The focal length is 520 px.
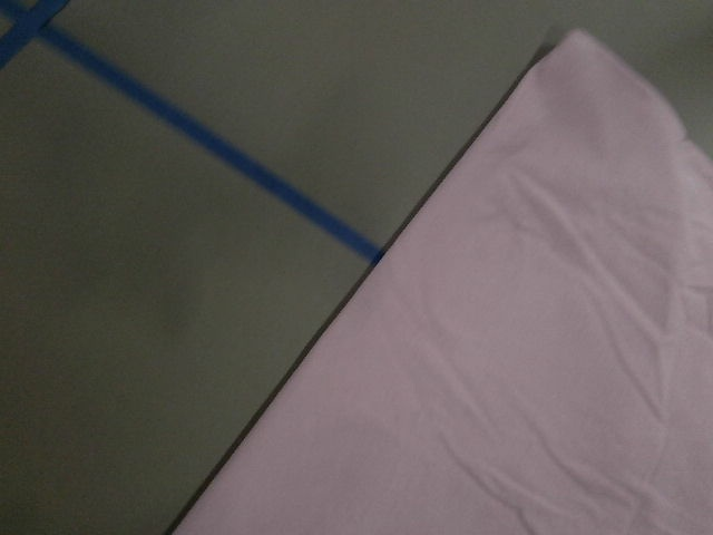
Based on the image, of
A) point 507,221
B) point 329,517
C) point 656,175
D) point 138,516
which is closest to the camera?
point 138,516

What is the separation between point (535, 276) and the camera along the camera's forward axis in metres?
0.307

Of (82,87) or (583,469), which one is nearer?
(82,87)

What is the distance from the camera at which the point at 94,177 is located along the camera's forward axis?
0.250 meters

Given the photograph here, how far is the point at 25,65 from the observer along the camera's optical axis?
0.821 ft

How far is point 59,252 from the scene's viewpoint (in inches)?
9.50

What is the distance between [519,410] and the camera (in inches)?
11.43

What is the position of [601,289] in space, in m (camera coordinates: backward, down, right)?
(-0.318, 0.011, 0.150)

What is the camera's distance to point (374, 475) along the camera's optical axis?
0.263 meters

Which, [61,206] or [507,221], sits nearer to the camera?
[61,206]

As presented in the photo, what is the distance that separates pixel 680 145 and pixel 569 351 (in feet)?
0.565

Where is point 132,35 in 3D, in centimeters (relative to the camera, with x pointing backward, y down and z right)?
(-26.7, -12.2, -11.6)

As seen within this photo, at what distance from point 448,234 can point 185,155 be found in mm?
148

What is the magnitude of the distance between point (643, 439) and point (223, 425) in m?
0.244

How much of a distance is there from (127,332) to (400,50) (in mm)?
217

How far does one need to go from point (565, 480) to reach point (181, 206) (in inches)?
10.08

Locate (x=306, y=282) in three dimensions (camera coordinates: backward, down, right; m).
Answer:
(-0.269, 0.006, -0.026)

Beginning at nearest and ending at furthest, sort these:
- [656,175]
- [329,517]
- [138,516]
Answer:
[138,516] → [329,517] → [656,175]

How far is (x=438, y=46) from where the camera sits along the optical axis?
0.315 meters

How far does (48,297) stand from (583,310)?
0.944 feet

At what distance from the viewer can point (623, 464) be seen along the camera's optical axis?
0.303 meters

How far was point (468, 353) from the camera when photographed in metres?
0.287

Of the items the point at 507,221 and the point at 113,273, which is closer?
the point at 113,273
